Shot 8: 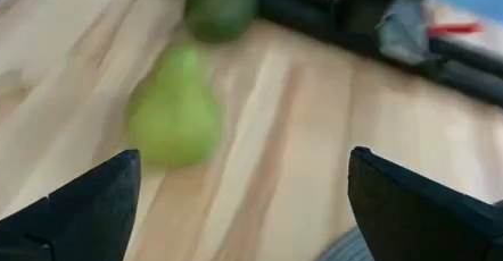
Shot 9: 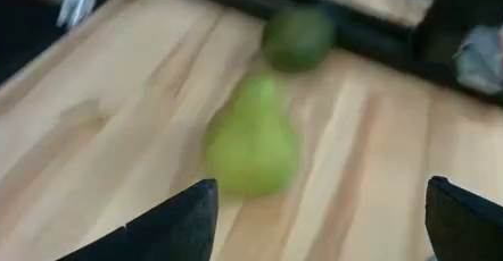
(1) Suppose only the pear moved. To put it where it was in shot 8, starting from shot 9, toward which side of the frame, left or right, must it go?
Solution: left
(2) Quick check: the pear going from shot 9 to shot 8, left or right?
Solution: left
